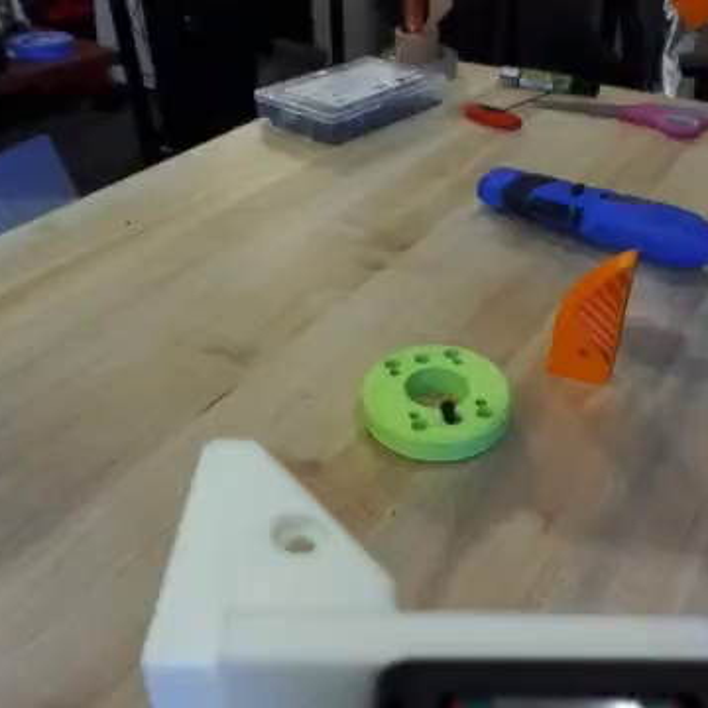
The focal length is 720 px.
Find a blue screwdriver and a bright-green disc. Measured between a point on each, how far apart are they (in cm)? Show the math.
Blue screwdriver: at (620, 223), depth ≈ 56.2 cm
Bright-green disc: at (423, 425), depth ≈ 40.1 cm
Gap in the image plane ≈ 21.7 cm
Depth gap = 56.2 - 40.1 = 16.1 cm
Distance = √(gap in the image plane² + depth gap²) = √(21.7² + 16.1²) = 27.0 cm
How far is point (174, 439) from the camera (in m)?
0.418
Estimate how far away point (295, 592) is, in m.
0.096
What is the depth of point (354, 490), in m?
0.385
